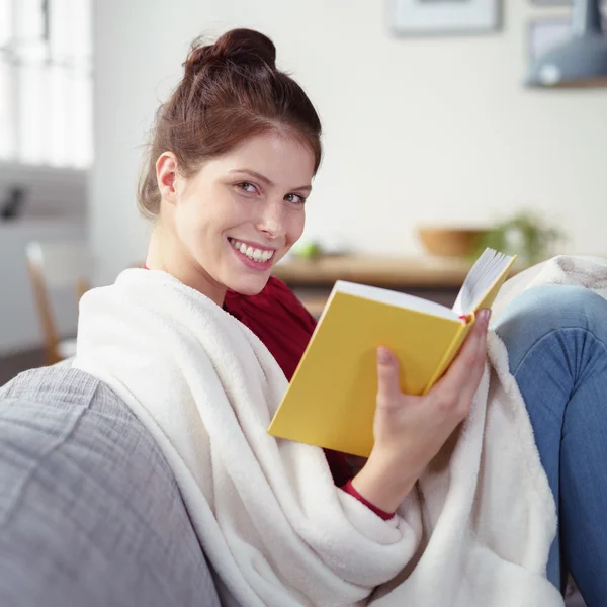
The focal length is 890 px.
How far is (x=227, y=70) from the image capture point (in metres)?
1.14

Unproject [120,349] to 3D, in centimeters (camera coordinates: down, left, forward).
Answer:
(5, 21, 101)

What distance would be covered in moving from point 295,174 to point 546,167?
9.66 ft

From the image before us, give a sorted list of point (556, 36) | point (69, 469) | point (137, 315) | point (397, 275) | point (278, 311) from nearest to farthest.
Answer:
point (69, 469)
point (137, 315)
point (278, 311)
point (397, 275)
point (556, 36)

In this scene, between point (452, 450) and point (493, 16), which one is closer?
point (452, 450)

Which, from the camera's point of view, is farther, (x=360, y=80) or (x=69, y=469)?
(x=360, y=80)

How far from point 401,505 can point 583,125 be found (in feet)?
10.2

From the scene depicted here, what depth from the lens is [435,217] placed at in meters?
3.95

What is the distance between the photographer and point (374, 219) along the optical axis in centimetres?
401

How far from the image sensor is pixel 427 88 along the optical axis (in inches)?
153

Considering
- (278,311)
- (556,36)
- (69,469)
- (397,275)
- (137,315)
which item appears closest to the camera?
(69,469)

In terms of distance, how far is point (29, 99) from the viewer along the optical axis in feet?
17.1

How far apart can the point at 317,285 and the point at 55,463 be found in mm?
2519

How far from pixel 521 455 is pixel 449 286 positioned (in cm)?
207

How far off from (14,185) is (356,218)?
2.12m

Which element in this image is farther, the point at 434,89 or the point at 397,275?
the point at 434,89

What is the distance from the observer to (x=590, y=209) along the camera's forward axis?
378 cm

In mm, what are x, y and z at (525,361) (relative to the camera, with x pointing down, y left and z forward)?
(68, -258, 1034)

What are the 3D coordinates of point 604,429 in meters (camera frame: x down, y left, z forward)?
(0.14, -0.34, 1.00)

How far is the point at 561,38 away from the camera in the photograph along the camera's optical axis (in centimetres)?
374

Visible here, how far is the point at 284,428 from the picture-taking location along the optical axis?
94cm

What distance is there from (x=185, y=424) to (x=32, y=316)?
14.3ft

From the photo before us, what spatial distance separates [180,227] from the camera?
1106 mm
